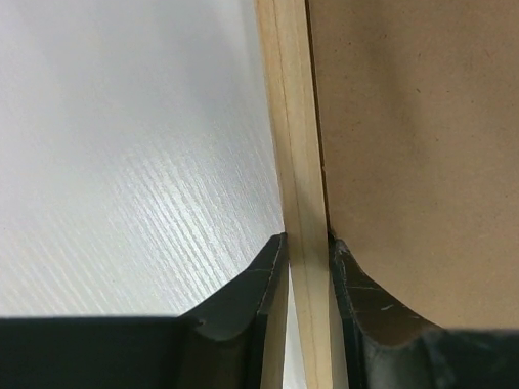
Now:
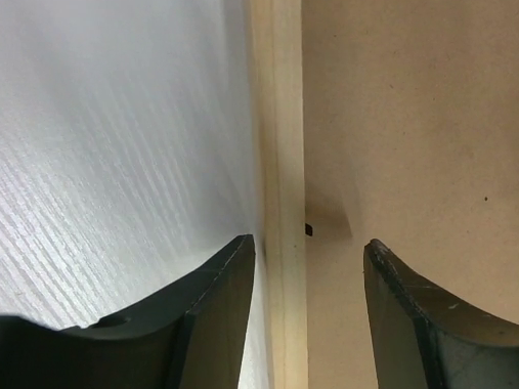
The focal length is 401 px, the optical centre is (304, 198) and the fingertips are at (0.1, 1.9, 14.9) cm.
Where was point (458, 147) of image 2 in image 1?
[508, 155]
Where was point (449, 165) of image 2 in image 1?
[499, 175]
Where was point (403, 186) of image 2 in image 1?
[444, 198]
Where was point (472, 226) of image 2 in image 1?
out of view
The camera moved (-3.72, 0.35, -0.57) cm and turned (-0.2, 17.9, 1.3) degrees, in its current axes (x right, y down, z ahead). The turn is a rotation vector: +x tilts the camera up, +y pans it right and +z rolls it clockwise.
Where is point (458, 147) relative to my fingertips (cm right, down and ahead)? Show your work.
In image 1: (508, 155)
Lens distortion: small
Corrected for the turn = (508, 155) rotated by (0.2, -17.9, -1.3) degrees = (367, 155)
Disparity in x = 367 - 458 = -91 px
Pixels from centre = 367 - 304 = 63 px
Depth = (focal length * move right - pixels from centre * move ahead) / disparity = (401 * (-3.72) - 63 * (-0.57)) / (-91) = (-1491.72 - (-35.91)) / (-91) = -1455.81 / (-91) = 16.0 cm
Right of the camera = (x - centre x) * depth / focal length = (458 - 304) * 16.0 / 401 = 6.1 cm
Down from the camera = (y - centre y) * depth / focal length = (147 - 198) * 16.0 / 401 = -2.0 cm
From the fingertips = (right, down, depth) - fingertips = (6.1, -2.0, 16.0) - (0.1, 1.9, 14.9) = (6.0, -3.9, 1.1) cm
Between the fingers? no
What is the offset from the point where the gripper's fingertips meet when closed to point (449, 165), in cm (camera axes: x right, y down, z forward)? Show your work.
In image 1: (499, 175)
Lens distortion: small
Corrected for the turn = (499, 175) rotated by (0.2, -17.9, -1.3) degrees = (360, 173)
Disparity in x = 360 - 449 = -89 px
Pixels from centre = 360 - 304 = 56 px
Depth = (focal length * move right - pixels from centre * move ahead) / disparity = (401 * (-3.72) - 56 * (-0.57)) / (-89) = (-1491.72 - (-31.92)) / (-89) = -1459.8 / (-89) = 16.4 cm
Right of the camera = (x - centre x) * depth / focal length = (449 - 304) * 16.4 / 401 = 5.9 cm
Down from the camera = (y - centre y) * depth / focal length = (165 - 198) * 16.4 / 401 = -1.3 cm
From the fingertips = (right, down, depth) - fingertips = (5.9, -1.3, 16.4) - (0.1, 1.9, 14.9) = (5.8, -3.2, 1.5) cm
Between the fingers? no
